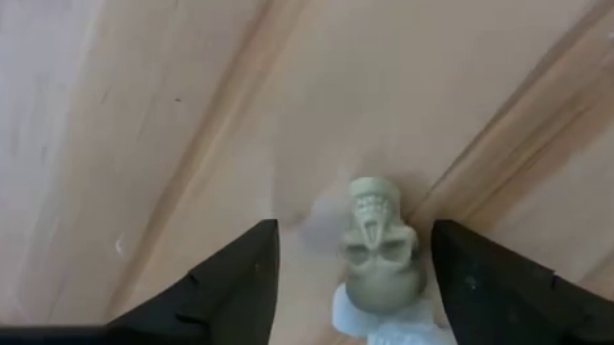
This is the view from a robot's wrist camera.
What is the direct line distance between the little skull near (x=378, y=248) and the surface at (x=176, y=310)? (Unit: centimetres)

Somewhere around 5.3 cm.

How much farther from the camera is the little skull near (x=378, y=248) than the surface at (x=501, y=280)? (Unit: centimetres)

2.8 cm, approximately.

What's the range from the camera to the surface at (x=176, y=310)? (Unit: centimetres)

It's about 6.3 cm away.

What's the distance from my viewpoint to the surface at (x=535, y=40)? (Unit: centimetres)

I'd estimate 8.2 cm.

